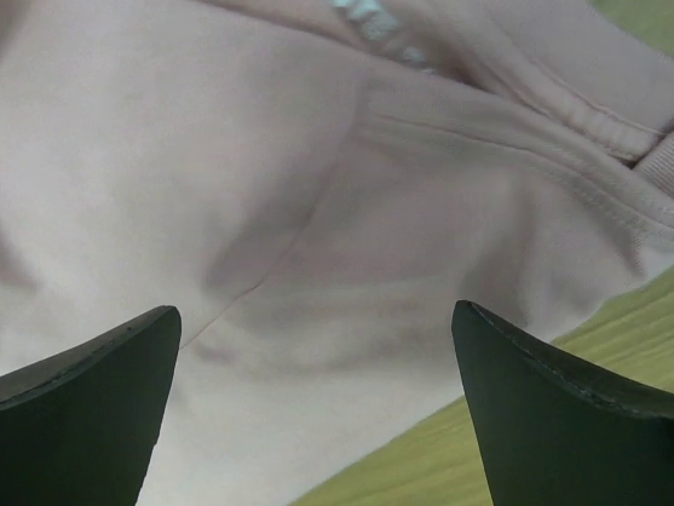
- Which would the camera see as farther away: the spot at (583, 118) or the spot at (609, 311)?
- the spot at (609, 311)
- Estimate the distance that separates the spot at (401, 92) and the spot at (254, 113).
- 4.5 cm
- From the camera, how far is the spot at (93, 22)?
- 14.4 cm
- Depth estimate for the spot at (346, 16), please.
- 13.1 cm
